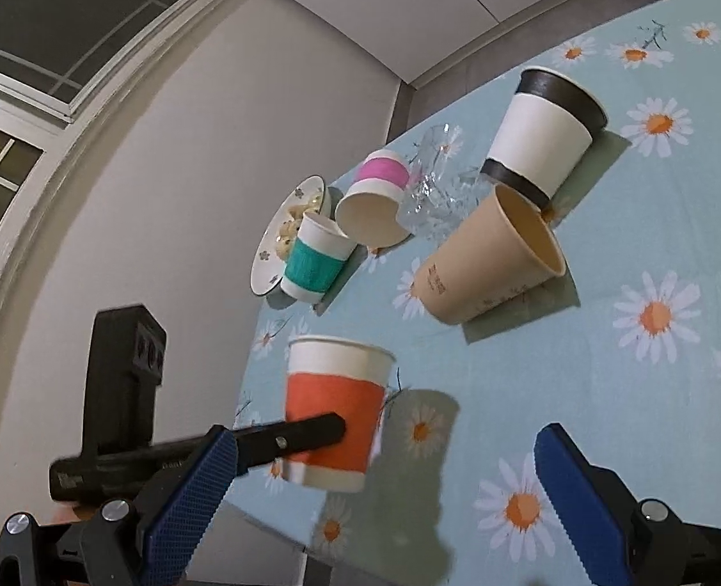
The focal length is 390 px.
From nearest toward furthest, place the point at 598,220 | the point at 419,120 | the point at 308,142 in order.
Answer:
the point at 598,220, the point at 308,142, the point at 419,120

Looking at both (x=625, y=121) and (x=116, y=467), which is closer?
(x=116, y=467)

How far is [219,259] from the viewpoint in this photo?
895 mm

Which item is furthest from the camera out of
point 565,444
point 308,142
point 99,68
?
point 308,142

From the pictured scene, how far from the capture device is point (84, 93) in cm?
71.3

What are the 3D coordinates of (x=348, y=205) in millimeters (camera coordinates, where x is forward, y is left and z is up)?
(374, 12, 85)

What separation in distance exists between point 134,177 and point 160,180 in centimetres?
6.8

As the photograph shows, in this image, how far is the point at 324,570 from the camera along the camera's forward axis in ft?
2.62

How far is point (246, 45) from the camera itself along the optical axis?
1086mm

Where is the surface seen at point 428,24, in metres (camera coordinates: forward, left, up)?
(1.266, -0.245, 1.062)

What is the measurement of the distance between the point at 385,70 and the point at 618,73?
150.4 centimetres

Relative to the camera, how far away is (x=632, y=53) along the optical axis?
24.0 cm

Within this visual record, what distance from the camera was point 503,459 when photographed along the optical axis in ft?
0.70

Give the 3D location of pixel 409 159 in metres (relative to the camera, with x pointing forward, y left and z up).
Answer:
(0.455, -0.058, 0.162)

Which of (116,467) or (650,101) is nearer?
(116,467)

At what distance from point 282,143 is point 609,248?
1049 millimetres

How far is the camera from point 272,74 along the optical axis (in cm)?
113.1

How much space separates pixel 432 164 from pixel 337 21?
56.73 inches

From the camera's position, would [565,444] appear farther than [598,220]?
No

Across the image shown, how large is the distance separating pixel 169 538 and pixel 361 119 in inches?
57.50

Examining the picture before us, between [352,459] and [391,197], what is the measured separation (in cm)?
23.7

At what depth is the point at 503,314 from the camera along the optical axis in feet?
0.86

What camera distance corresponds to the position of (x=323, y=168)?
117.8 centimetres
